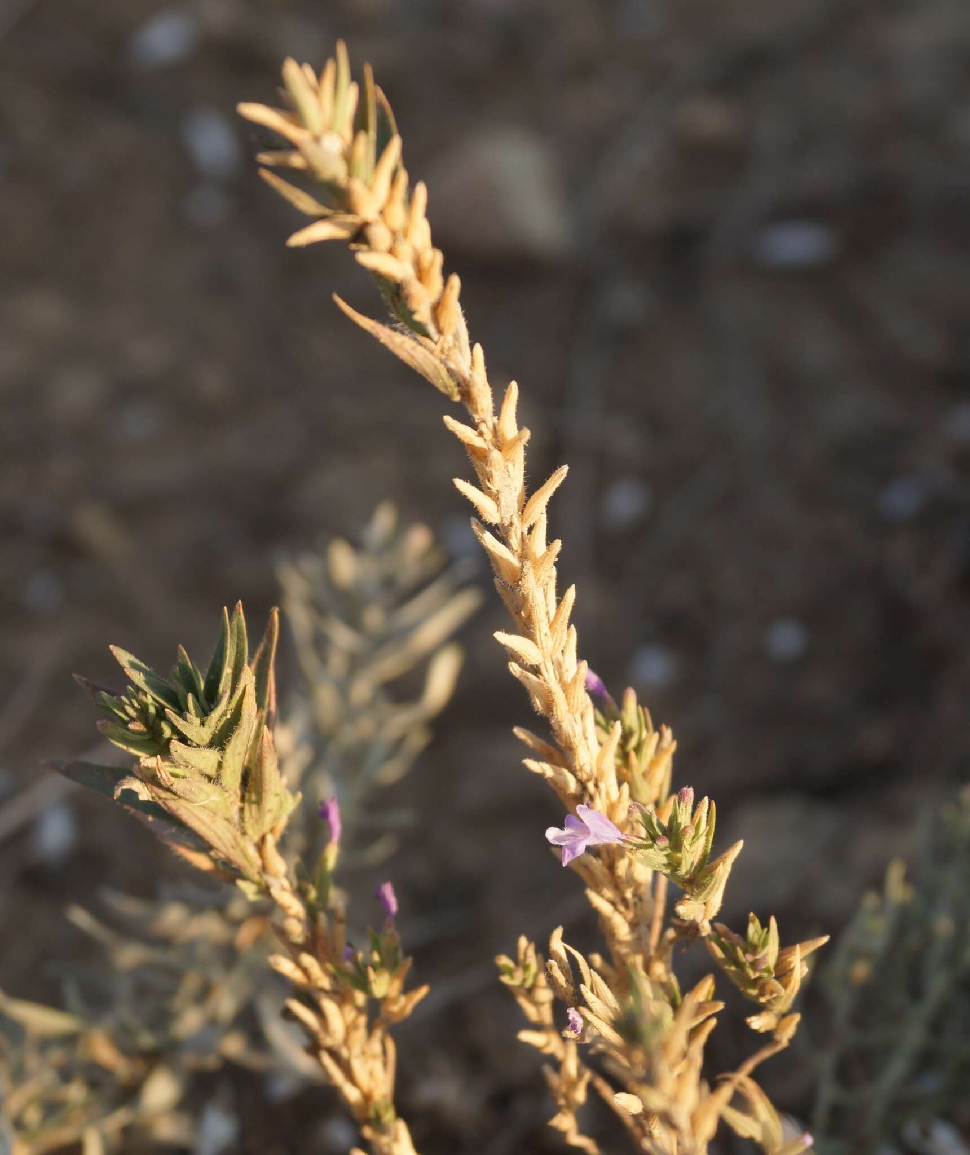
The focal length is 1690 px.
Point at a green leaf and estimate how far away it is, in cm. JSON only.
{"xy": [239, 738], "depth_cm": 16.7}
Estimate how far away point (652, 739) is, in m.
0.18
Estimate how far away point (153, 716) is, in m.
0.17
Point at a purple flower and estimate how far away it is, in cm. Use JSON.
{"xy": [583, 833], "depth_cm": 16.6}
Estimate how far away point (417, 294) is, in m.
0.15
